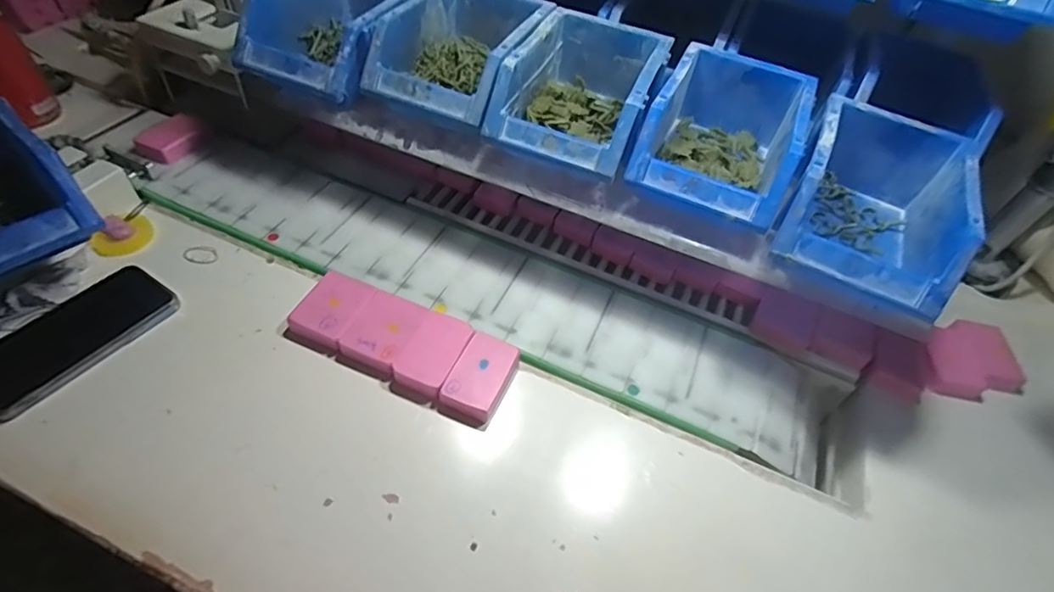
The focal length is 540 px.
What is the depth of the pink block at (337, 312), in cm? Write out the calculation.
Opposite edges: (351, 277), (307, 345)
True size ≈ 7.3 cm
Size in the image = √((351 − 307)² + (345 − 277)²) = 81 px
Depth = focal length × true size ÷ size in the image = 540 × 7.3 ÷ 81 = 48.7 cm
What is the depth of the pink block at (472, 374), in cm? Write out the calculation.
Opposite edges: (499, 339), (457, 419)
True size ≈ 7.7 cm
Size in the image = √((499 − 457)² + (419 − 339)²) = 90 px
Depth = focal length × true size ÷ size in the image = 540 × 7.7 ÷ 90 = 46.2 cm
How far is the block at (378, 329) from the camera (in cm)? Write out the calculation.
Opposite edges: (401, 298), (359, 367)
True size ≈ 7.2 cm
Size in the image = √((401 − 359)² + (367 − 298)²) = 81 px
Depth = focal length × true size ÷ size in the image = 540 × 7.2 ÷ 81 = 48.0 cm
